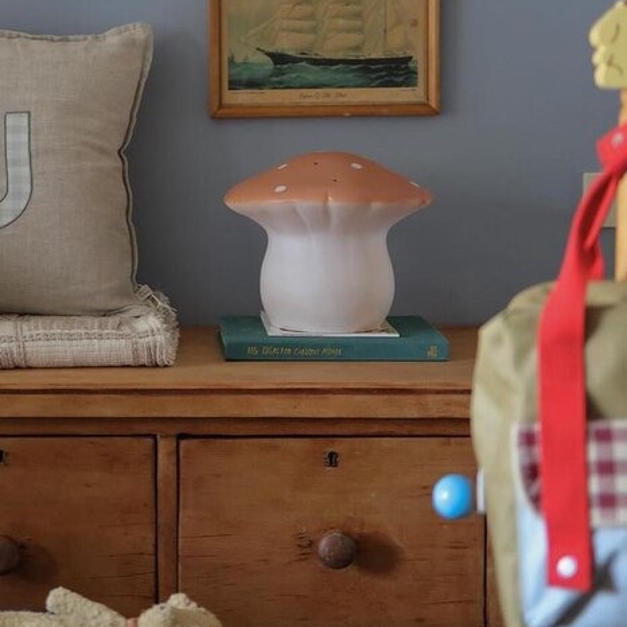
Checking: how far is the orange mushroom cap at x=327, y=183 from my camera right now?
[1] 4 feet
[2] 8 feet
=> 2
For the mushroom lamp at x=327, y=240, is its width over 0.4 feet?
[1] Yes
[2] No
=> 1
